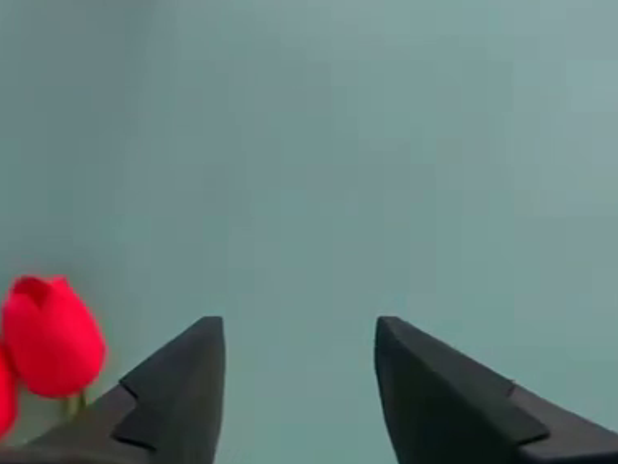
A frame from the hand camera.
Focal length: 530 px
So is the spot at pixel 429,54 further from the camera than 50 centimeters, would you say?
No
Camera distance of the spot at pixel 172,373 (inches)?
The spot at pixel 172,373 sits about 2.9 inches away.
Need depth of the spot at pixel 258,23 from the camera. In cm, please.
I'd say 24.2 centimeters.
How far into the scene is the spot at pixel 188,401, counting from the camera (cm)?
I'd say 6.8 centimeters.
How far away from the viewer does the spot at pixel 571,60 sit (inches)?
I'd estimate 13.4 inches.
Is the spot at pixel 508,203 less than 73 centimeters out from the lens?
Yes
